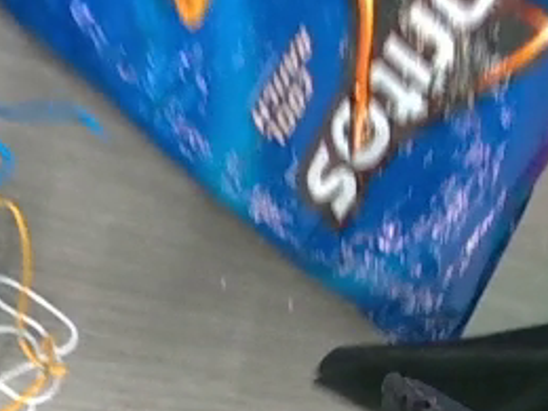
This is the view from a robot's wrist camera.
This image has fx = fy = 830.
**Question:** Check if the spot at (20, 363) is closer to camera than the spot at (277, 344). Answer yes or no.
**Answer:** yes

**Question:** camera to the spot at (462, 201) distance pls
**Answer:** 0.330 metres

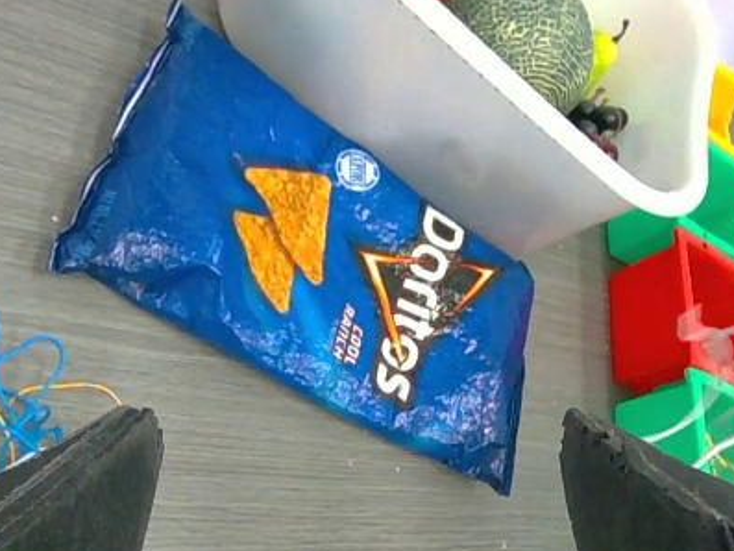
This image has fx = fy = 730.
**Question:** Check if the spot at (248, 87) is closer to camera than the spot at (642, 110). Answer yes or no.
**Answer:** yes

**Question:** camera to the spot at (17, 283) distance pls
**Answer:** 0.353 metres

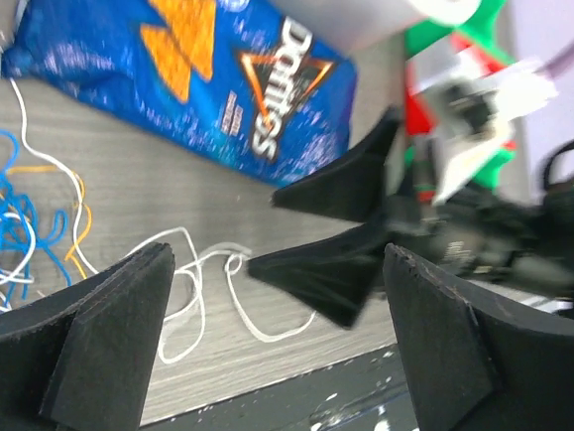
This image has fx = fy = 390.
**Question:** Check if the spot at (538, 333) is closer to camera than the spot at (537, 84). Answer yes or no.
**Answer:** yes

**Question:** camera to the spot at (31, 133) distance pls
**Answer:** 0.267 metres

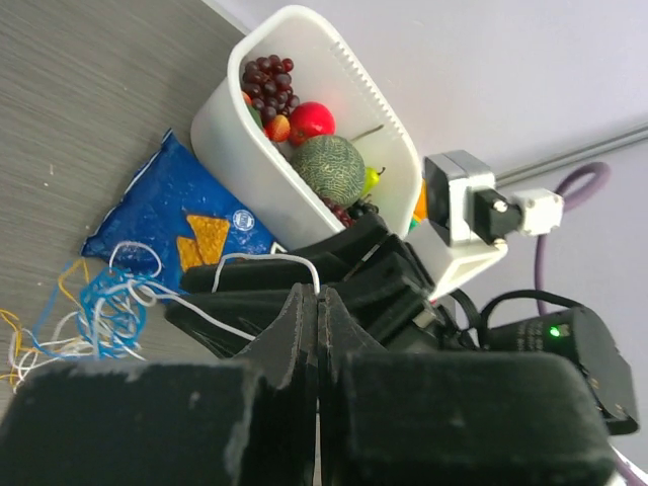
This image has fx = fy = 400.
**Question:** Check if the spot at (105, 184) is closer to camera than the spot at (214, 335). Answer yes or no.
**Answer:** no

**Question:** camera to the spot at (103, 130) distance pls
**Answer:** 0.452 metres

